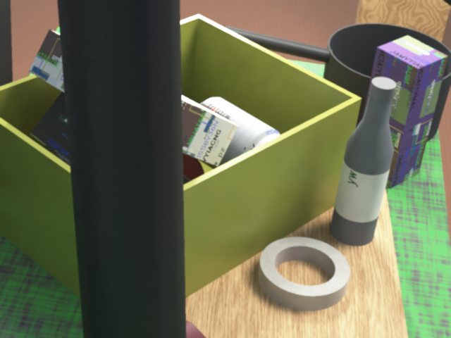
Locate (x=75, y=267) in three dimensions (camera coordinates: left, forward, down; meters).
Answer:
(0.175, 1.150, 0.115)

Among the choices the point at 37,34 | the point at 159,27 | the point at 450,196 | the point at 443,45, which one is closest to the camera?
the point at 159,27

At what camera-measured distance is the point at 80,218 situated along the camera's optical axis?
2.393 feet

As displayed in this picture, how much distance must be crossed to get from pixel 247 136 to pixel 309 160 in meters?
0.086

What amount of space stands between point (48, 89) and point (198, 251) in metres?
0.303

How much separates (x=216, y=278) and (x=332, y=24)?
2211 millimetres

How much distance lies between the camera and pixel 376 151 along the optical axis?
4.007 feet

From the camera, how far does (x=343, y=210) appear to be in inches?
50.41

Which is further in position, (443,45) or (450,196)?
(450,196)

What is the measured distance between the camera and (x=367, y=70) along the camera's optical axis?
1.649 meters

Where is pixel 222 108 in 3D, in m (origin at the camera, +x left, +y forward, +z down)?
(0.004, 1.277, -0.078)

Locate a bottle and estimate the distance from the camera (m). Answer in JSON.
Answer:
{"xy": [365, 170], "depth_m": 1.234}

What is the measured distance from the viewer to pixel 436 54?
1.347 meters

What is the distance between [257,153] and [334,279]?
187mm

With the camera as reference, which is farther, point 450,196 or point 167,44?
point 450,196

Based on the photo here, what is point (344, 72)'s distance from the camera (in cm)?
147.5

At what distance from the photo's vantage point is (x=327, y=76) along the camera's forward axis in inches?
60.01

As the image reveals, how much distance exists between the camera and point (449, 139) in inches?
109.11
